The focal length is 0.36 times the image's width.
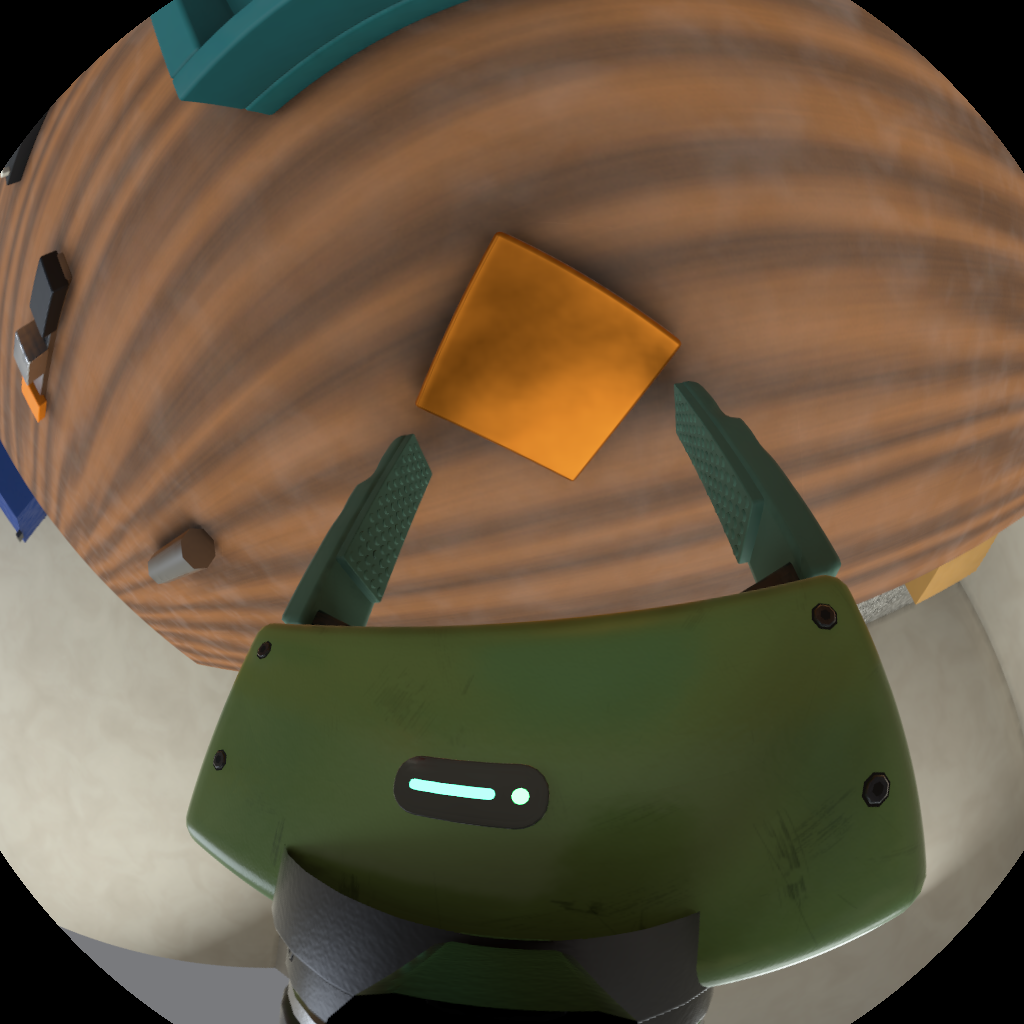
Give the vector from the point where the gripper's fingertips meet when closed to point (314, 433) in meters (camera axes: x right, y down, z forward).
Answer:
(-0.114, -0.008, 0.027)

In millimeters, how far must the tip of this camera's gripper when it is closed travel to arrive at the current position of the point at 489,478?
47

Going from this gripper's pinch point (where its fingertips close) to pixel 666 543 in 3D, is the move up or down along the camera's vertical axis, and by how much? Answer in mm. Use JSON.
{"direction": "down", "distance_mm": 50}

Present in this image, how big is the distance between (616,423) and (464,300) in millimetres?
74

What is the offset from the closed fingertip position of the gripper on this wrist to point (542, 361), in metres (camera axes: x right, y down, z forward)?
(-0.001, -0.022, -0.017)

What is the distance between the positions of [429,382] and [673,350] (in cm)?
9.2

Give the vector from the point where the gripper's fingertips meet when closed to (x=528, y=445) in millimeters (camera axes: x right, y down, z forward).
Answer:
(-6, 5, 7)

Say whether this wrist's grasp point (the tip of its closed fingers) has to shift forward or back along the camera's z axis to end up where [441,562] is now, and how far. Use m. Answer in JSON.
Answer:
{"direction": "forward", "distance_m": 0.084}

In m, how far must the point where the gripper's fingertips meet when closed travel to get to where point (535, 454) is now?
0.013

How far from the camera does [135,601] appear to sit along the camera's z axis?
0.427 meters

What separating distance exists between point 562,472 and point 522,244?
0.093 metres

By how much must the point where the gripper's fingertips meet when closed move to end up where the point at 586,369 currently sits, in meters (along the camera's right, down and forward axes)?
(0.015, -0.019, -0.017)

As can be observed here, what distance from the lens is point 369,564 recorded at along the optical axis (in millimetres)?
107

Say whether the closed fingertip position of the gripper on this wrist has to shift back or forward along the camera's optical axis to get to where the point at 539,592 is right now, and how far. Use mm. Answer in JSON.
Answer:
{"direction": "forward", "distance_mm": 96}

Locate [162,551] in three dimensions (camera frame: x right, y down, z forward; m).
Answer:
(-0.326, 0.037, 0.235)

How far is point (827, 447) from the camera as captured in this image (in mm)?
144

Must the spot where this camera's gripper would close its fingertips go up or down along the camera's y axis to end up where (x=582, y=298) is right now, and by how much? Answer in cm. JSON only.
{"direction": "up", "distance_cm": 3.9}

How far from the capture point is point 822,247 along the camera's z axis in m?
0.084

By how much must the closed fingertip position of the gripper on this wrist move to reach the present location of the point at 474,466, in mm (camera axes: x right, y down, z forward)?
(-30, 10, 34)

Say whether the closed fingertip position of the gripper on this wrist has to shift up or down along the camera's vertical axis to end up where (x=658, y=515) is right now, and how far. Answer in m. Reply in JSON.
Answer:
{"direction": "down", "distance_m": 0.034}
